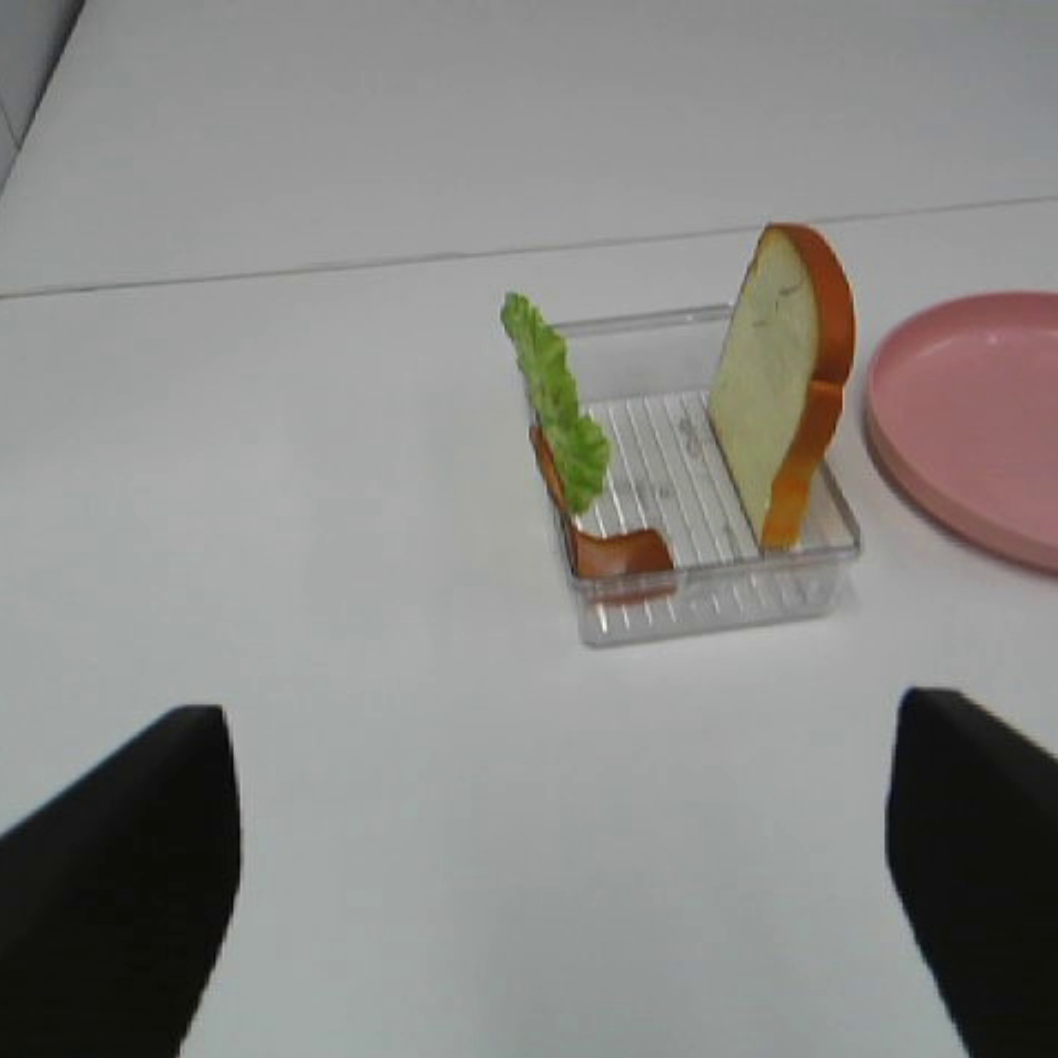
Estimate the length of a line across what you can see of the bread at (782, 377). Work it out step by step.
Real span ≈ 14.0 cm
Edges: (745, 508), (822, 239)
Span in pixels = √((822 - 745)² + (508 - 239)²) = 280 px
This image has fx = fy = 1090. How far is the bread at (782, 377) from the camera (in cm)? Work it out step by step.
Distance from the camera = focal length × real span / span in pixels = 1090 × 14.0 / 280 = 54.5 cm
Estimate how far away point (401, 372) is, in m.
0.655
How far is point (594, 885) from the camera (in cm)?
42.3
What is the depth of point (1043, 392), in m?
0.626
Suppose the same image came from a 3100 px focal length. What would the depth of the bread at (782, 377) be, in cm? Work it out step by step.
Distance from the camera = focal length × real span / span in pixels = 3100 × 14.0 / 280 = 155.0 cm
